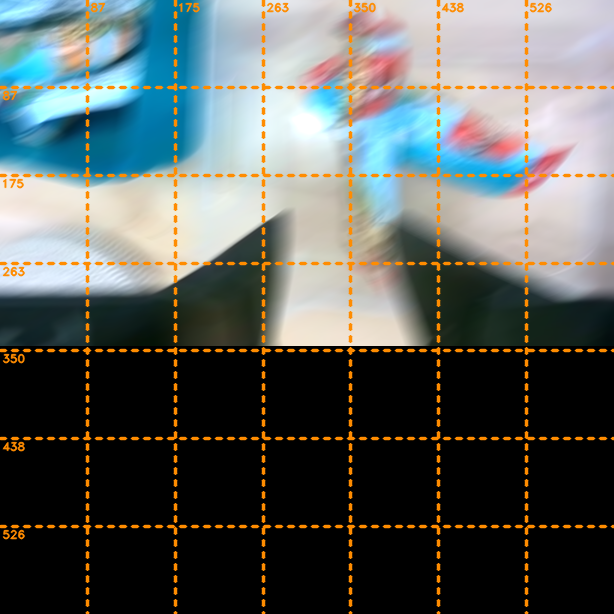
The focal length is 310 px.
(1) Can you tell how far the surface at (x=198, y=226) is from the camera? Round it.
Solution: about 21 cm
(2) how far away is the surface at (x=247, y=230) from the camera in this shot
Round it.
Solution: about 20 cm
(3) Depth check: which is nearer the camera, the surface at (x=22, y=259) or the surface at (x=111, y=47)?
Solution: the surface at (x=111, y=47)
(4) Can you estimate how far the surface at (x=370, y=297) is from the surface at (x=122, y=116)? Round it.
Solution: about 21 cm
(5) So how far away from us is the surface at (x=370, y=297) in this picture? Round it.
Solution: about 19 cm
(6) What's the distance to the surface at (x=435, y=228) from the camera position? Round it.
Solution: about 18 cm
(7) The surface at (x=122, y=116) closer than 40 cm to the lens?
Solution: yes
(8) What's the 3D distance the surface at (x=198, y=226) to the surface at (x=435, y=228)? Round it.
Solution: about 15 cm
